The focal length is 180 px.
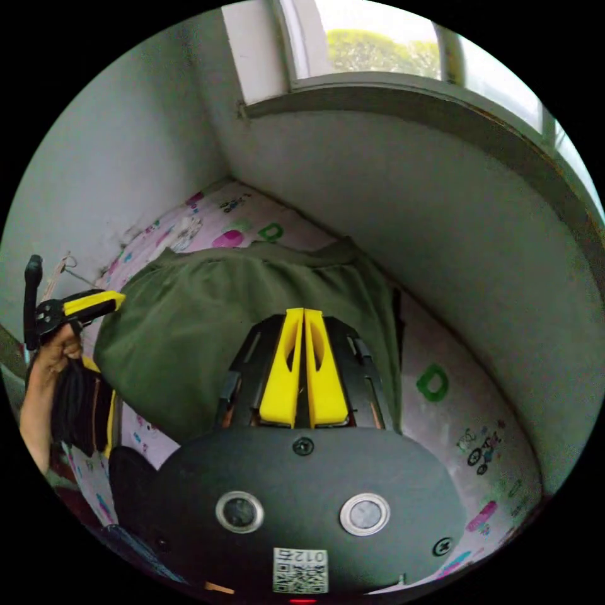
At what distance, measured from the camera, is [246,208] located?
1.713ft

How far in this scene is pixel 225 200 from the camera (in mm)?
576

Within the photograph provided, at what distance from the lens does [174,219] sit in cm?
57.9

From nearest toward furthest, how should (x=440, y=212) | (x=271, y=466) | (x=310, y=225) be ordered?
(x=271, y=466) → (x=440, y=212) → (x=310, y=225)

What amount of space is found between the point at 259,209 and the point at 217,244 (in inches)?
7.21

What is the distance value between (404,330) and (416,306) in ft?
0.206

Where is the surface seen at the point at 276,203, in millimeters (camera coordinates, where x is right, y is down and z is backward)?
(-88, -345, -513)

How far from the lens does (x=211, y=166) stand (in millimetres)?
602

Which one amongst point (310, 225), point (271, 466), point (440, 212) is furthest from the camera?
point (310, 225)

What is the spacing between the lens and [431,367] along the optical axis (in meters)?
0.244

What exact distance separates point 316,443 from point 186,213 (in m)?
0.860

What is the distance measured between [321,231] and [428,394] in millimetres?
418

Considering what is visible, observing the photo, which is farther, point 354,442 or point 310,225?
point 310,225

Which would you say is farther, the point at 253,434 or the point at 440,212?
the point at 440,212

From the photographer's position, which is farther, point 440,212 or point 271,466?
point 440,212

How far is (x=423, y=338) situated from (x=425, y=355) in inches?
1.18

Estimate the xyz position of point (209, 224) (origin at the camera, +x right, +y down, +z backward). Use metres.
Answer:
(-0.321, -0.289, -0.510)

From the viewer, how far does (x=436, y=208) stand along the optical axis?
0.173m

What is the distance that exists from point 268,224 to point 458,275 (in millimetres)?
463

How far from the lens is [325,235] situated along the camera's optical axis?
41.0 cm

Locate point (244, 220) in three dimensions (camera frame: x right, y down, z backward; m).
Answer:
(-0.185, -0.274, -0.487)

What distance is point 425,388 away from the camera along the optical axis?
0.230 metres

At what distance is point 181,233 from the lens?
0.474 meters
